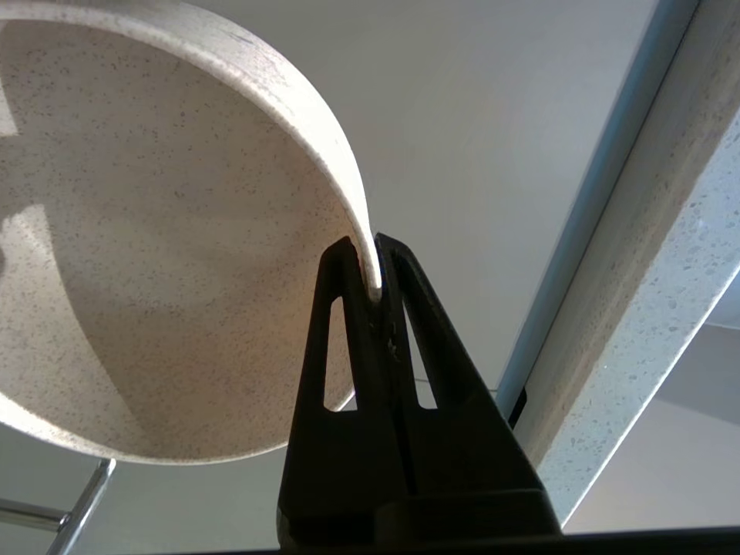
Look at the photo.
[INFO] the spot at (613, 95) camera distance: 9.0 in
[INFO] real distance the spot at (694, 244) to the spot at (613, 95): 2.9 in
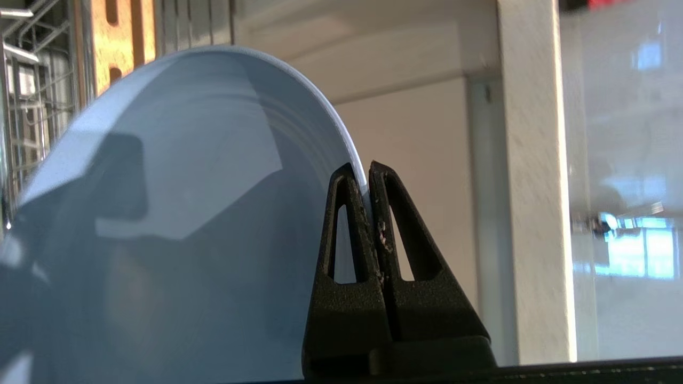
[INFO] the spot at (460, 264) camera distance: 13.4 in
[INFO] real distance the spot at (460, 264) to the spot at (463, 278): 0.5 in
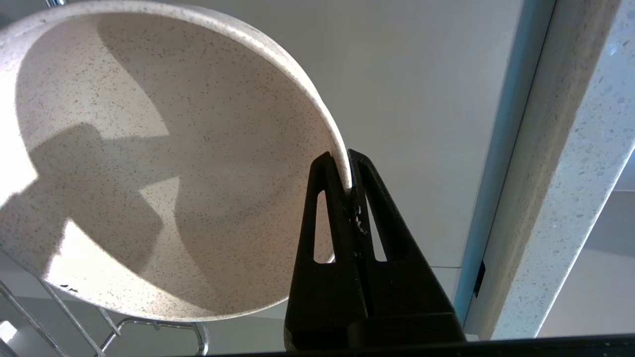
[INFO] the spot at (322, 65) camera distance: 8.7 in
[INFO] real distance the spot at (514, 331) to the spot at (307, 64): 11.6 in
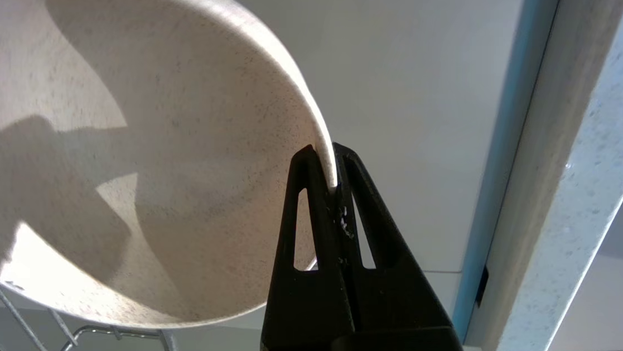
[INFO] the spot at (526, 68) camera distance: 8.6 in
[INFO] real distance the spot at (540, 75) to the spot at (451, 299): 7.9 in
